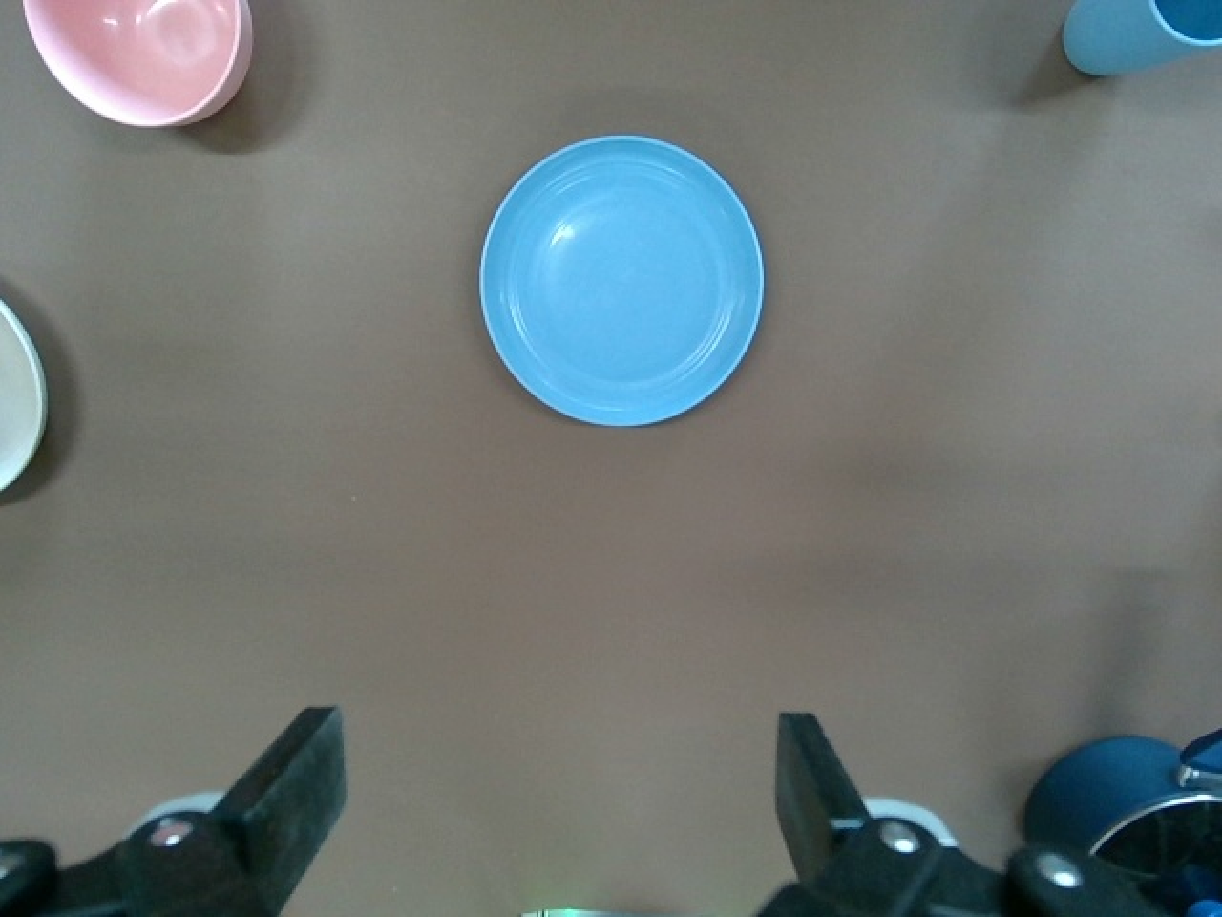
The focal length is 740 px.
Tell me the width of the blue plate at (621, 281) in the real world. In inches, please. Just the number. 8.0
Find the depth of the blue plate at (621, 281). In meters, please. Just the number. 0.536
